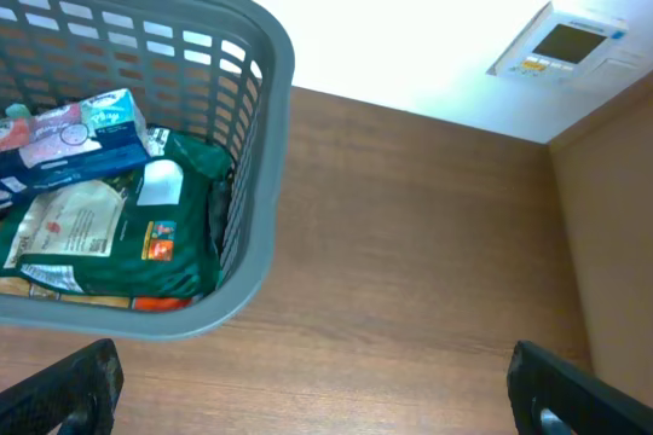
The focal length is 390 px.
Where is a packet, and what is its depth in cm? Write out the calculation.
Pixel: (65, 146)
Edge pixels: (23, 117), (42, 191)
Size in the image = √((42 − 23)² + (191 − 117)²) = 76 px
Actual size ≈ 8.0 cm
Depth = focal length × actual size / size in the image = 390 × 8.0 / 76 = 41.1 cm
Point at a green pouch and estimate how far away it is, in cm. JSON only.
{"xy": [108, 236], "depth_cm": 39.5}
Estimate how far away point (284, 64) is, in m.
0.34
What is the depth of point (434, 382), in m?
0.54
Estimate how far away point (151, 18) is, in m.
0.36
